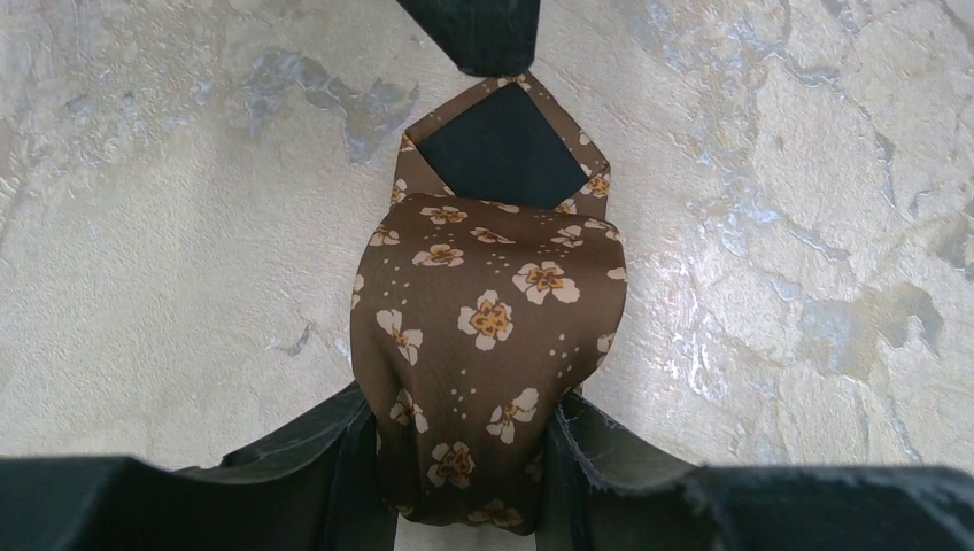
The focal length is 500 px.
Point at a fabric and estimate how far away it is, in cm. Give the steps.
Pixel: (488, 299)
Edges: (362, 261), (609, 347)
Span in pixels = sqrt((609 - 362)**2 + (347 - 261)**2) = 262 px
Physical span ~ 5.4 cm
Distance = focal length * physical span / span in pixels = 500 * 5.4 / 262 = 10.3 cm
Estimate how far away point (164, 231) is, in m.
0.161
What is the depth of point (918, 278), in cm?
16.3
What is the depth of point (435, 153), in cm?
16.1
